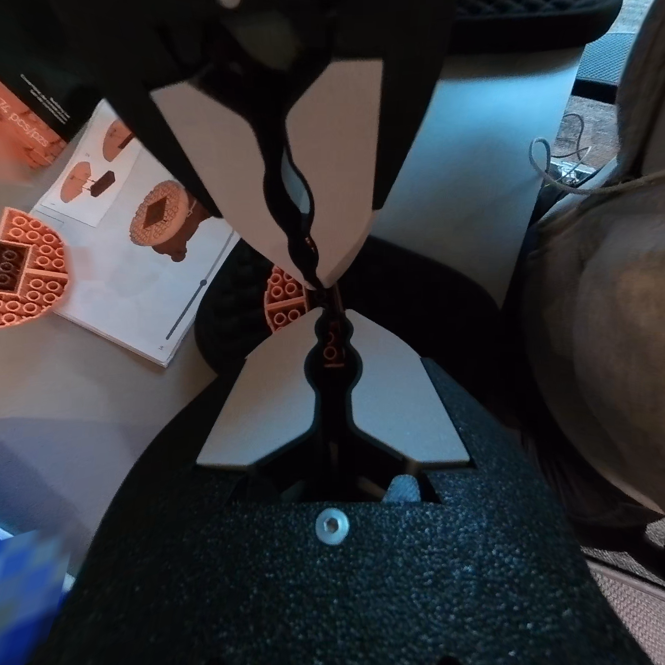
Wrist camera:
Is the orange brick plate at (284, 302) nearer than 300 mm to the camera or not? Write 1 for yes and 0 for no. 1
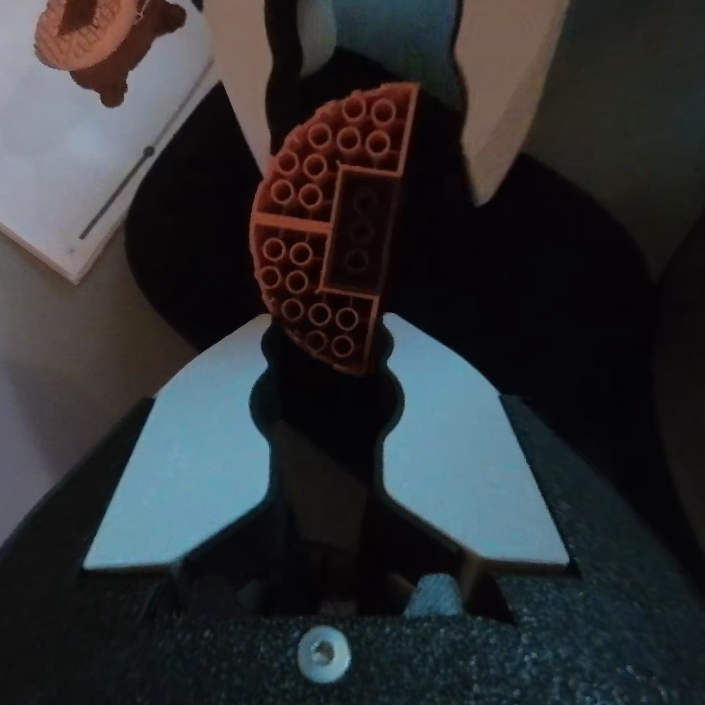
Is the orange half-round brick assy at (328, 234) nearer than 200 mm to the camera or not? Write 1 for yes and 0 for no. 1
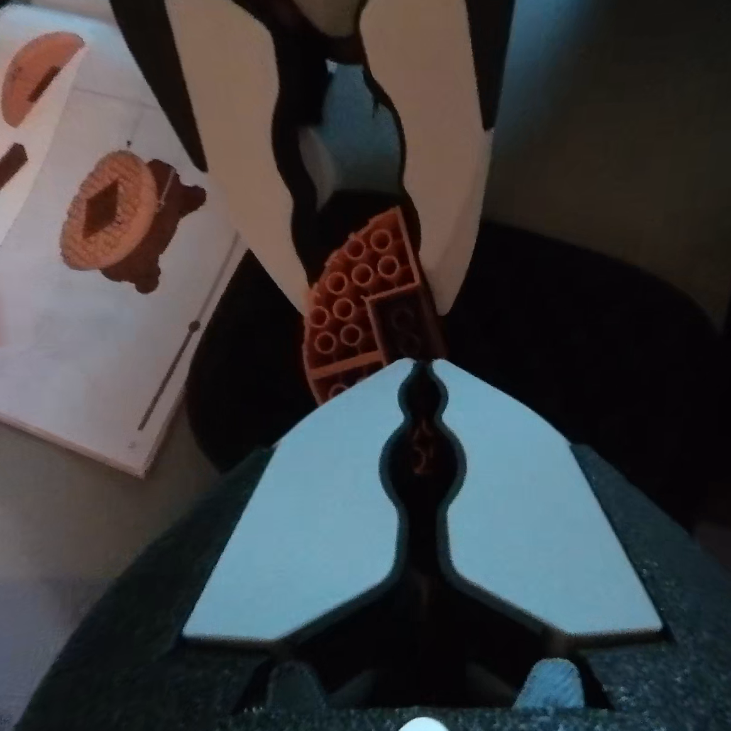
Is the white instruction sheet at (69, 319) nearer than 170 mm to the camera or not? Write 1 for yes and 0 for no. 0
